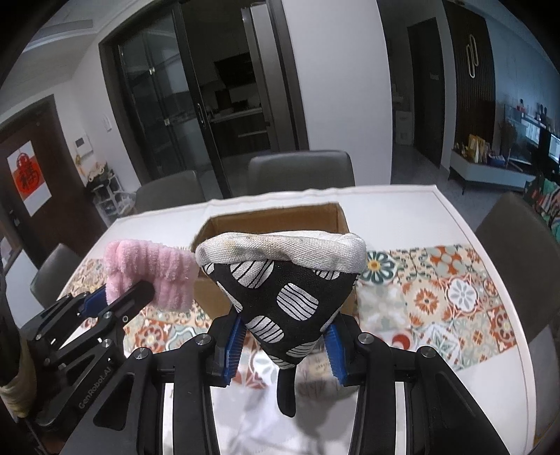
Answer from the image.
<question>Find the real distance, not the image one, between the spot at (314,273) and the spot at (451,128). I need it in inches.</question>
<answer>109.0</answer>
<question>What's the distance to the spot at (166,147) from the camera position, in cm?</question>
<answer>154.6</answer>
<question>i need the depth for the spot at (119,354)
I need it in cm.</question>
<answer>7.5</answer>
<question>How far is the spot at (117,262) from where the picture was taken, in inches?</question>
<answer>4.9</answer>
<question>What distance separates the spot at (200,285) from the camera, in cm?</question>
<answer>26.5</answer>
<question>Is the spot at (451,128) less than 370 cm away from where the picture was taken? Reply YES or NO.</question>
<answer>YES.</answer>
